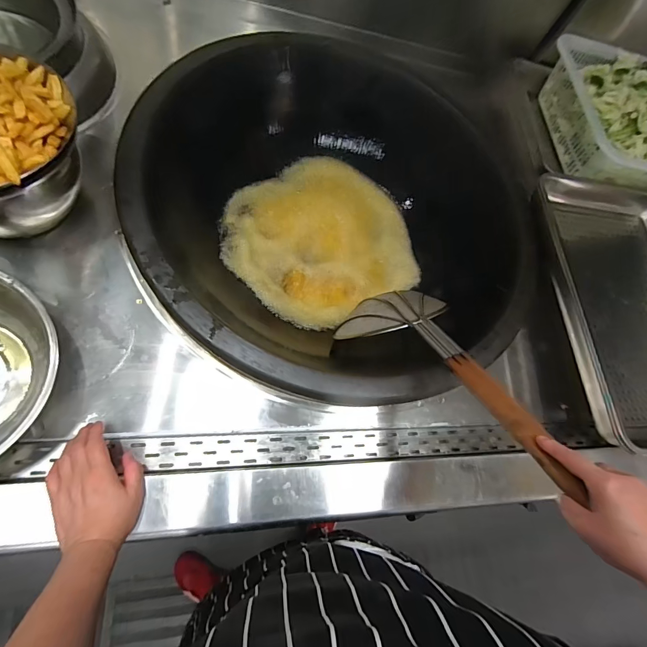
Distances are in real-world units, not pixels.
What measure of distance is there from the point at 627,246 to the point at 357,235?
658 millimetres

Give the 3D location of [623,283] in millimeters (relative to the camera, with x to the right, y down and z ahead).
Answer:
(748, -99, 920)

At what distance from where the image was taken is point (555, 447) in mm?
404

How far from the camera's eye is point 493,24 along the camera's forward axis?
115.3 centimetres

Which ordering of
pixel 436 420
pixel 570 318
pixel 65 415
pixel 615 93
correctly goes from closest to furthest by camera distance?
pixel 65 415 < pixel 436 420 < pixel 570 318 < pixel 615 93

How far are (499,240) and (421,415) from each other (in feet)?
1.351

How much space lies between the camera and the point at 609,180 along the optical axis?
35.27 inches

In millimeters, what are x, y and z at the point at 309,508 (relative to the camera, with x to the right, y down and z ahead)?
(-21, 258, 495)

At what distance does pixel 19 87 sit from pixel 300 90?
0.574 meters

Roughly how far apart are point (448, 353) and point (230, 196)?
63.3 centimetres

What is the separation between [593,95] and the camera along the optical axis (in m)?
0.894

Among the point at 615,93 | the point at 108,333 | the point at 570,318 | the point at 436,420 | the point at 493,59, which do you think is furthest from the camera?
the point at 493,59

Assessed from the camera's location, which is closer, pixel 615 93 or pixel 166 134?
pixel 166 134

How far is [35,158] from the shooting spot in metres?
0.454

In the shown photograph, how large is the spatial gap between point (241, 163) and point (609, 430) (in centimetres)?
93.2

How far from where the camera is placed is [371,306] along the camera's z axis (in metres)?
0.725

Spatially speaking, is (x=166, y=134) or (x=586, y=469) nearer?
(x=586, y=469)

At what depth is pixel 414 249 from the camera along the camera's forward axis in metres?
0.962

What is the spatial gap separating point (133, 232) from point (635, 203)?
3.856ft

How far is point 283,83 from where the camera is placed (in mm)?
846

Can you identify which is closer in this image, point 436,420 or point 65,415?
point 65,415

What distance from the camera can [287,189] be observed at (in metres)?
0.934

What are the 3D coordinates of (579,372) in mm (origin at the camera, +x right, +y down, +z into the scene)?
(499, 97, 711)
